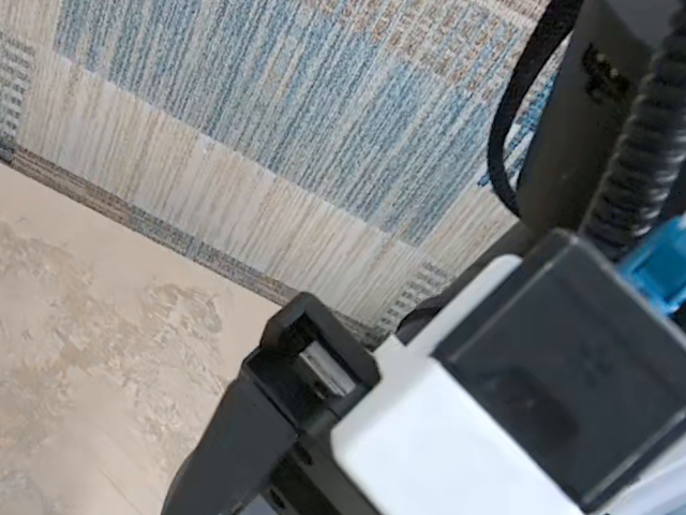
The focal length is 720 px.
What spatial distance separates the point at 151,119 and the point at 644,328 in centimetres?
65.7

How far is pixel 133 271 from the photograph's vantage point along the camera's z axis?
67.7 cm

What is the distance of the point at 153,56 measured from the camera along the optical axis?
680 mm

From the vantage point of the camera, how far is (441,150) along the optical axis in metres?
0.704

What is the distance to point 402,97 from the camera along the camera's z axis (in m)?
0.678

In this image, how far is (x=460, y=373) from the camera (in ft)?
0.365

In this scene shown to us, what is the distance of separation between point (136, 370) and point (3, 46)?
332 millimetres

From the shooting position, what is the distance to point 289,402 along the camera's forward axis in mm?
177

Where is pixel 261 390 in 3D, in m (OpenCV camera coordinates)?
(-0.021, 0.031, 0.175)

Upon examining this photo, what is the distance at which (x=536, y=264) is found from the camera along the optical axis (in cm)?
11.7

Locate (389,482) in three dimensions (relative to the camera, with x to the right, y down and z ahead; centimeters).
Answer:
(0.7, 3.4, 11.4)

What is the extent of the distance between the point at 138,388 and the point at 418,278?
323 mm

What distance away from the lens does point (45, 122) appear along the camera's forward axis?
728 mm

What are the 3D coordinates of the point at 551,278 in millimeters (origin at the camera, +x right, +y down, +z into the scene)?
(29, 4, 116)

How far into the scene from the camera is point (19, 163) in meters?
0.758

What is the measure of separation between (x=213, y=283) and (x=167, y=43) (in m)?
0.212
